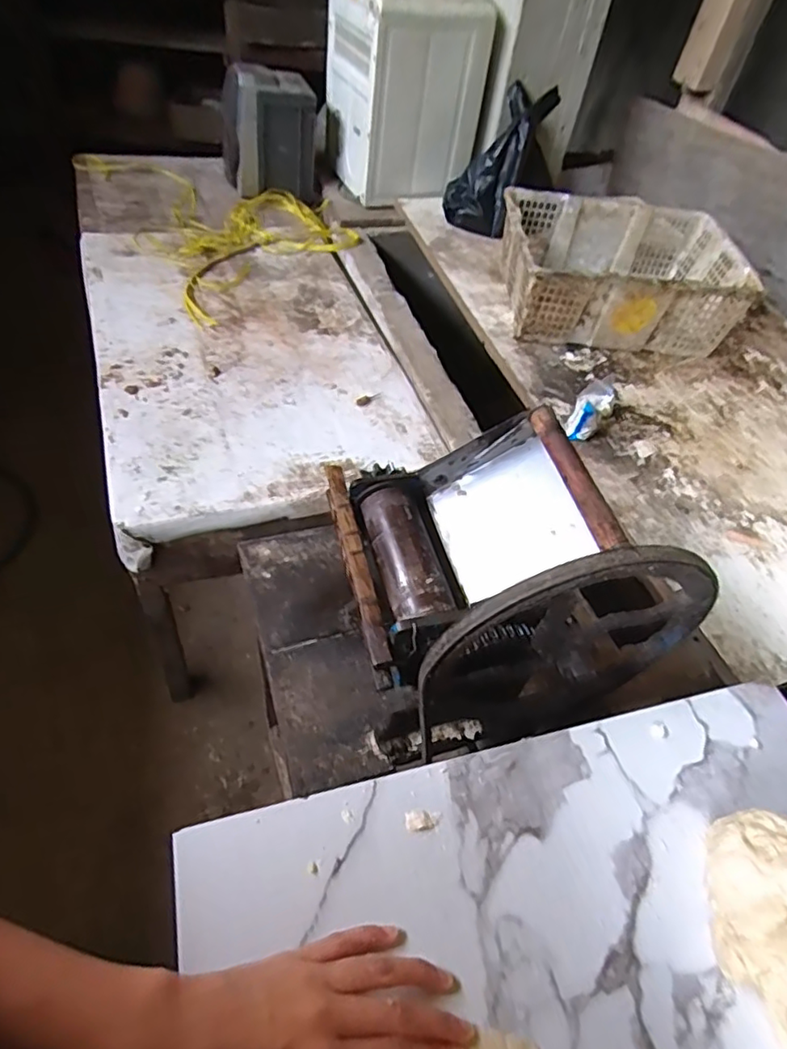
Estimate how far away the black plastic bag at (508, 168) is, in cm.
140.4
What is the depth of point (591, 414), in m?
0.994
